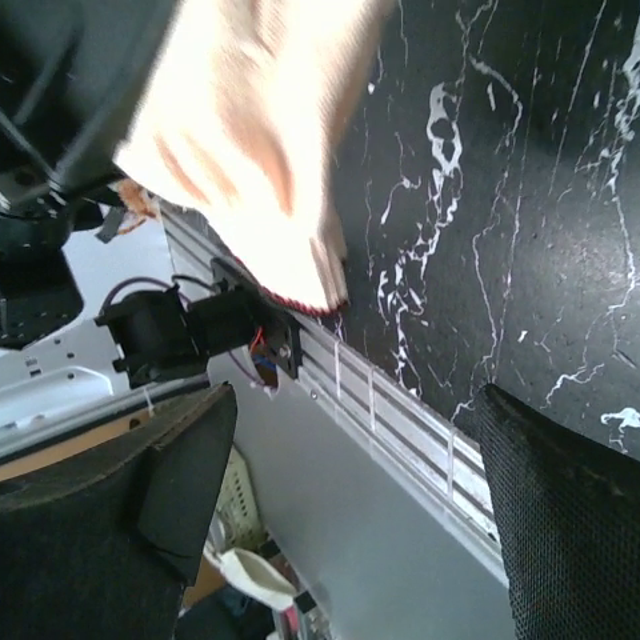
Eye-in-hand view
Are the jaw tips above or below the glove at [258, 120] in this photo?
below
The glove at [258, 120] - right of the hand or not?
no
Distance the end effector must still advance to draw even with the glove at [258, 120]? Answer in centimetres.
around 6.3 centimetres
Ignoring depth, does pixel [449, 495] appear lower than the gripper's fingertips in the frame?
yes
